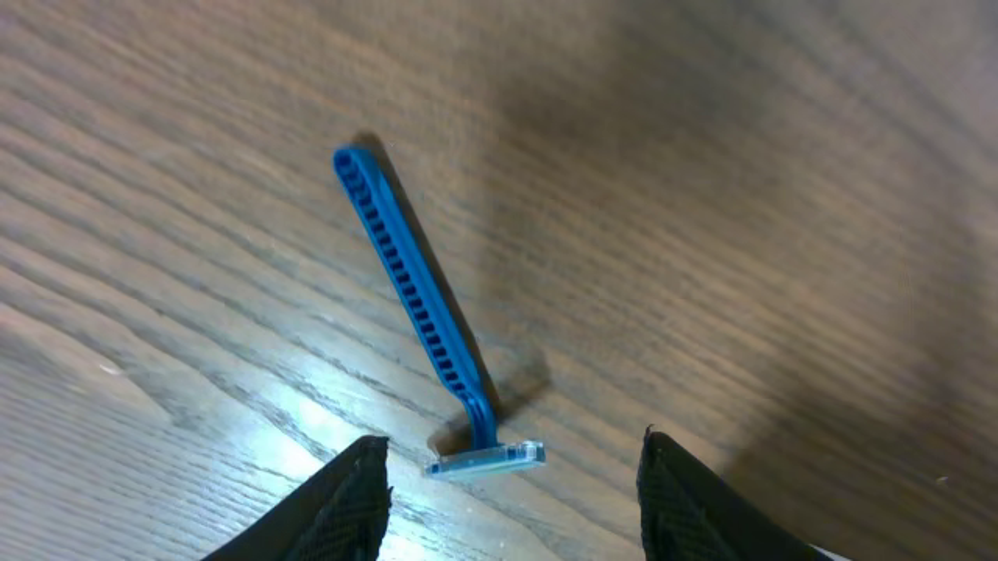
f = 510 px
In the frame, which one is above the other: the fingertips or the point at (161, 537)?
The fingertips
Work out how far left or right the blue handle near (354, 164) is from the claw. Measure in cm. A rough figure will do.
4 cm to the left
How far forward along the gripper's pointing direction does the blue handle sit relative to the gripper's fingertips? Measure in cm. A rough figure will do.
Roughly 8 cm
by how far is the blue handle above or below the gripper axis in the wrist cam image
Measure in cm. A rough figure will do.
4 cm up
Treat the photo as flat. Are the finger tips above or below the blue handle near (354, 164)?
Below
